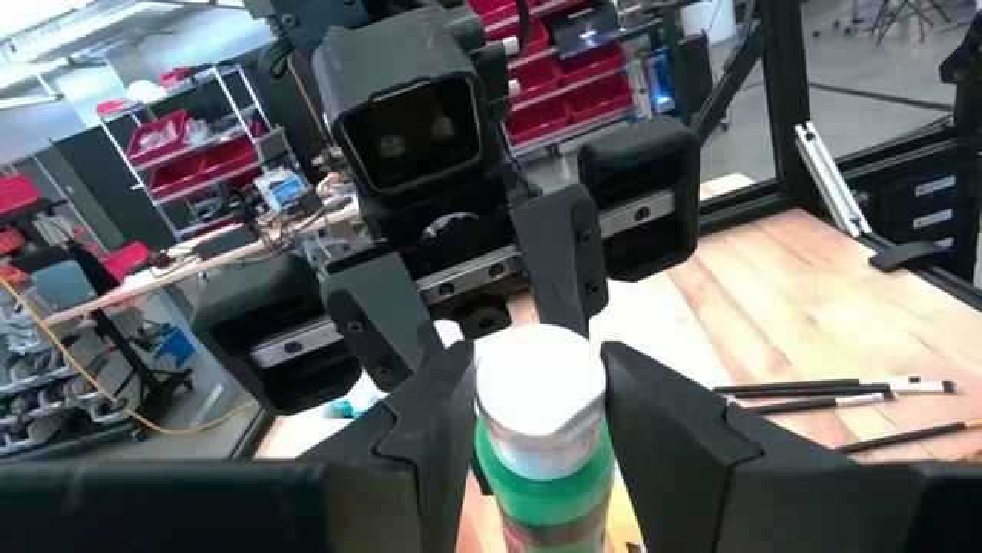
how far the white cap seen at (540, 366) from gripper fingers
[inches]
Answer:
0.3
